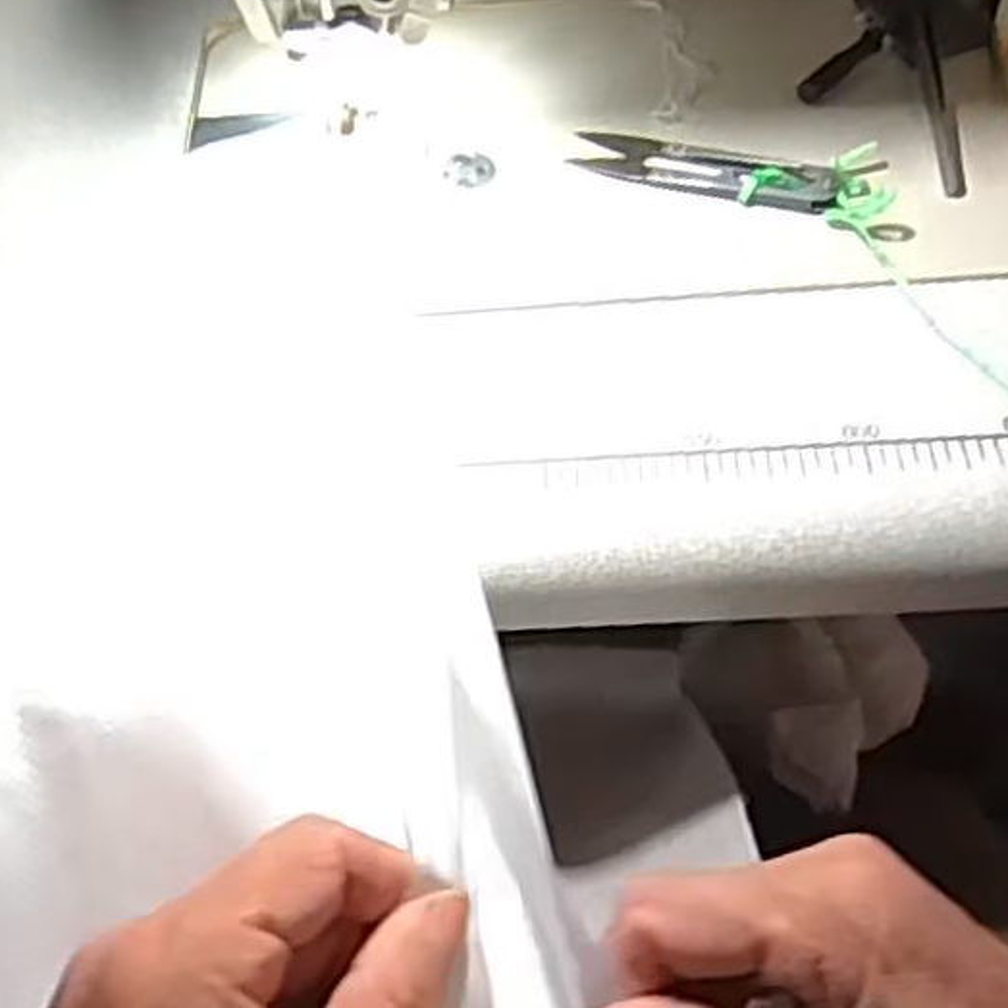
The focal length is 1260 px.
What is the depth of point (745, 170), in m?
0.47
